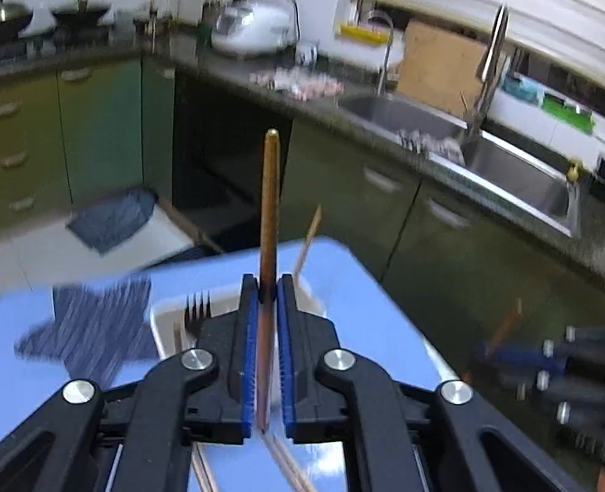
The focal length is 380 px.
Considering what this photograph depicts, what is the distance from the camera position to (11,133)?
1.107m

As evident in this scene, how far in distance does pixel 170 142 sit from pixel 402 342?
1323mm

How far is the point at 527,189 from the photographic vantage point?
84.2 centimetres

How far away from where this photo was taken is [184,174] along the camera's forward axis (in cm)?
151.7

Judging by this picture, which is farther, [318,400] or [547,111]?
[547,111]

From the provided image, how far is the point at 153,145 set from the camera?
1604 millimetres

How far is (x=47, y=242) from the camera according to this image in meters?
1.440

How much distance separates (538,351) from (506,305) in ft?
2.338

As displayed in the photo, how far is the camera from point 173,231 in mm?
1718

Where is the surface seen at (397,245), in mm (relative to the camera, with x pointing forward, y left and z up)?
(960, -246, -3)

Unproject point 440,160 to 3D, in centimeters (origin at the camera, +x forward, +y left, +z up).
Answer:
(85.0, -33.7, 19.7)

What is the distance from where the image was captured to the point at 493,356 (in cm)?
19.5

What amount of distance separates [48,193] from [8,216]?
226 millimetres

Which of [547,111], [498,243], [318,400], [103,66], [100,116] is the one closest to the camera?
[318,400]

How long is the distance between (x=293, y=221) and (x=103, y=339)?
0.821m

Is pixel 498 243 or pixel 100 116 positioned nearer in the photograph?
pixel 498 243

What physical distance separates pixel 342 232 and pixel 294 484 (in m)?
0.790

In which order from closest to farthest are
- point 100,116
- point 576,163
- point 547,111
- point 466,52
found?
1. point 576,163
2. point 547,111
3. point 466,52
4. point 100,116

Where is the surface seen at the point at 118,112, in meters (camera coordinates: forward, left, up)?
(1.463, 0.819, 0.584)

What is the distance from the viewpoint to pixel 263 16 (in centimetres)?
128.6

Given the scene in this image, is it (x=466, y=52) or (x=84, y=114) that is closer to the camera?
(x=466, y=52)

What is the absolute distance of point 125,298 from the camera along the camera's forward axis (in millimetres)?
483
